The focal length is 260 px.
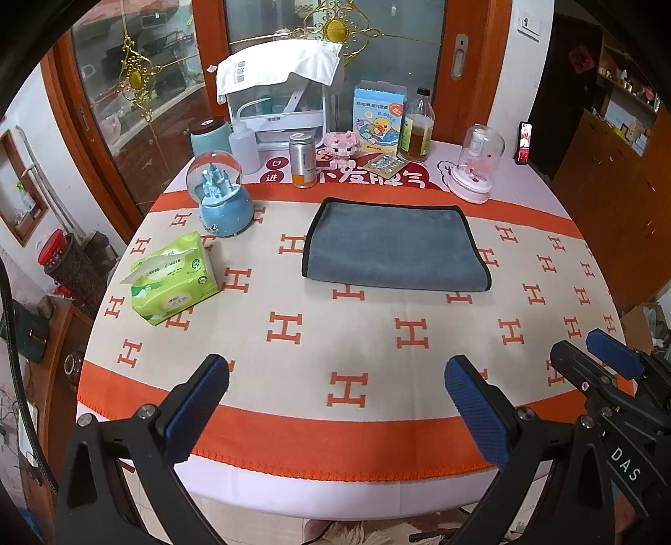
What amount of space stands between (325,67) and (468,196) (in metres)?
0.426

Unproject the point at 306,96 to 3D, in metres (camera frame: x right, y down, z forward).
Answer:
(-0.064, -0.444, 0.491)

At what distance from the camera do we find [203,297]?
0.358 m

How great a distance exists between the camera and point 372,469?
0.793 feet

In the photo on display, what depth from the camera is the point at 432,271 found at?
0.372 m

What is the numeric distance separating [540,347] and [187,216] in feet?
2.347

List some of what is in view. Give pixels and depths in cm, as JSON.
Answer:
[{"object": "orange-patterned table", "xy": [294, 432], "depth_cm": 26.8}]

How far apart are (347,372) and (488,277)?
259mm

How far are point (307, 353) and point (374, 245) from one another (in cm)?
20.0

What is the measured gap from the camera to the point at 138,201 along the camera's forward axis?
0.977m

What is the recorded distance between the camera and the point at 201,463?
234 mm

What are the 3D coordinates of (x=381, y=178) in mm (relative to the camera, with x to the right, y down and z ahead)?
(107, -237, 539)

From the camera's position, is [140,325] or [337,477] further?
[140,325]

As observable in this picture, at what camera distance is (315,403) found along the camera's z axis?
11.34 inches

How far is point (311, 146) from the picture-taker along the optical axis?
445mm

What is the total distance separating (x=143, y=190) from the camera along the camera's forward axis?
3.280 ft

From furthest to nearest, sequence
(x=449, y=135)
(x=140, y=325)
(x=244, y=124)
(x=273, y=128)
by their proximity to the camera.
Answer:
(x=449, y=135), (x=273, y=128), (x=244, y=124), (x=140, y=325)

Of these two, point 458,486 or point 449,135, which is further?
point 449,135
